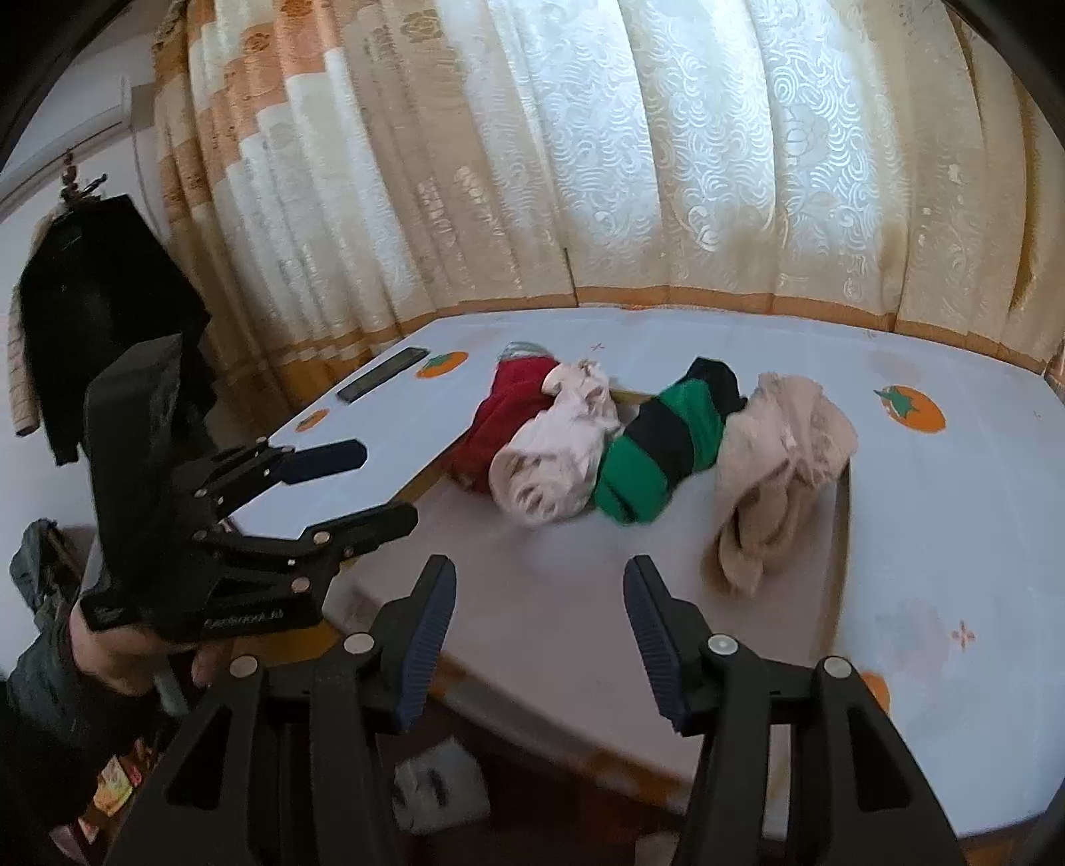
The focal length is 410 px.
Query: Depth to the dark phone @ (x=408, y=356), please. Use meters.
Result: 0.642 meters
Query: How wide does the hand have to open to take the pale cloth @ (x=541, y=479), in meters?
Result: 0.055 meters
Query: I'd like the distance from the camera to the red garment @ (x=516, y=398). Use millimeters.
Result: 321 millimeters
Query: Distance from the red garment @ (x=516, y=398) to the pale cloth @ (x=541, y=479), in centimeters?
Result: 9.3 centimeters
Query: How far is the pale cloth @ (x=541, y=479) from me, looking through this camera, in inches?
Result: 9.9 inches
